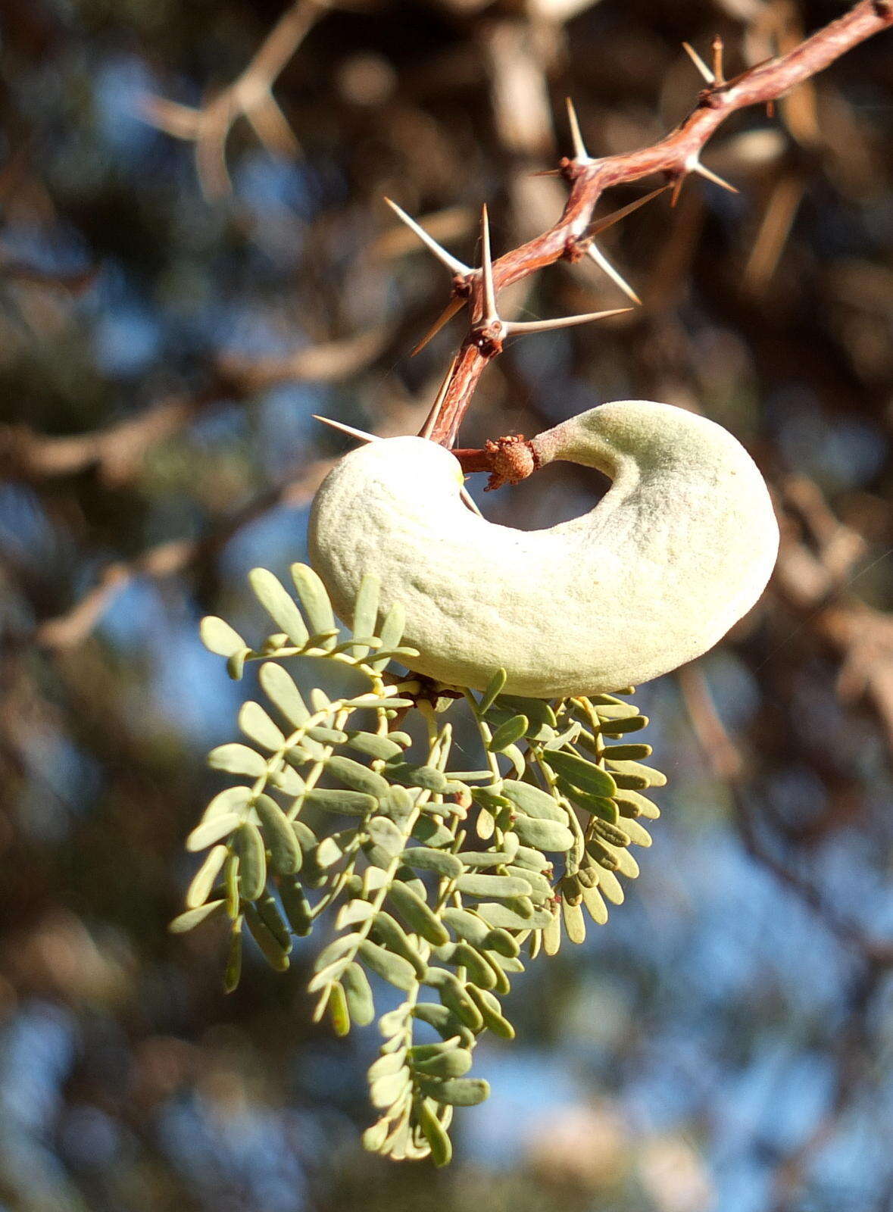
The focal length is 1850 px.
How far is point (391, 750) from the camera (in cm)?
26.2
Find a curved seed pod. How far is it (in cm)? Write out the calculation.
Location: (560, 571)
Edge pixels: (313, 563), (775, 542)
Size in the image = √((775 - 313)² + (563 - 542)²) = 462 px
Physical size ≈ 6.8 cm
Distance = focal length × physical size / size in the image = 1850 × 6.8 / 462 = 27.2 cm
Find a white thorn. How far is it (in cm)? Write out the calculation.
Location: (378, 439)
Edge pixels: (314, 412), (481, 514)
Size in the image = √((481 - 314)² + (514 - 412)²) = 196 px
Physical size ≈ 3.1 cm
Distance = focal length × physical size / size in the image = 1850 × 3.1 / 196 = 29.3 cm
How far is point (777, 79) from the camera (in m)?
0.362
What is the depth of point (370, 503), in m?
0.272
